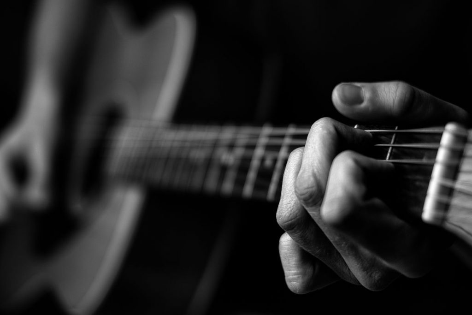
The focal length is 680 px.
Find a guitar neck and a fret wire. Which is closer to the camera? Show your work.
Guitar neck: at (241, 157), depth ~ 45.3 cm
Fret wire: at (280, 163), depth ~ 38.8 cm
Comparison: 38.8 < 45.3
Answer: fret wire
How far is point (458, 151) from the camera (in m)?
0.302
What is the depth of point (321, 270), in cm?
36.7
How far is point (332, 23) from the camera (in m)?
0.671
